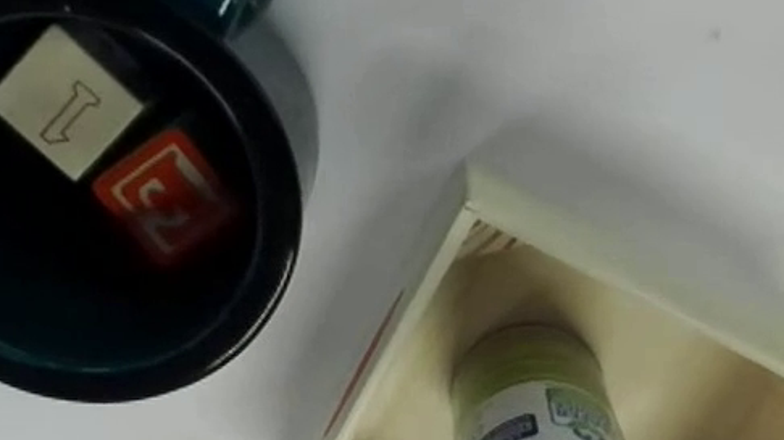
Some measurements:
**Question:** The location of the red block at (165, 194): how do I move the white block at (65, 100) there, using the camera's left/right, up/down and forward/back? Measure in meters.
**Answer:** right: 0.022 m / down: 0.023 m / forward: 0.014 m

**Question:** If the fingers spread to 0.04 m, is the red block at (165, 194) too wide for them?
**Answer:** no

